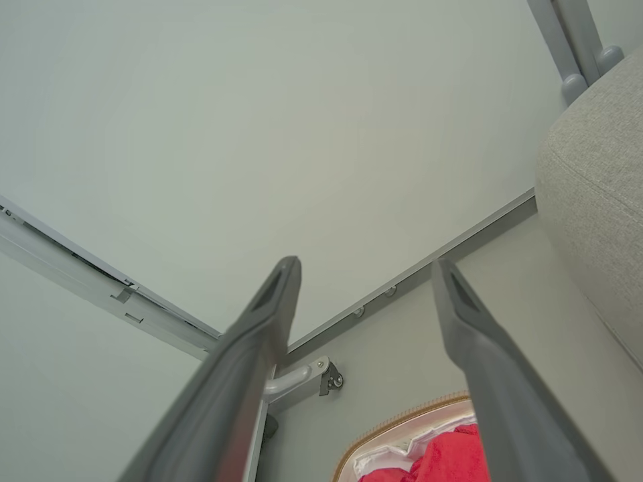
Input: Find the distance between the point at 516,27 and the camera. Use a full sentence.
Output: From the viewpoint of this photo, the point at 516,27 is 486 mm away.
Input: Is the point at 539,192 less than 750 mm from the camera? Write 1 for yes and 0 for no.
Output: 1
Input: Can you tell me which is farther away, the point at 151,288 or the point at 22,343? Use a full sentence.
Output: Depth comparison of the point at 151,288 and the point at 22,343: the farther is the point at 151,288.
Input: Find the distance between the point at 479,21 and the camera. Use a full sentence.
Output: In this image, the depth of the point at 479,21 is roughly 488 mm.
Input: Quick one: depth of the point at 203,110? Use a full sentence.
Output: The estimated depth of the point at 203,110 from the camera is 588 mm.
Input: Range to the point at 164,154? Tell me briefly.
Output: The point at 164,154 is at a depth of 634 mm.
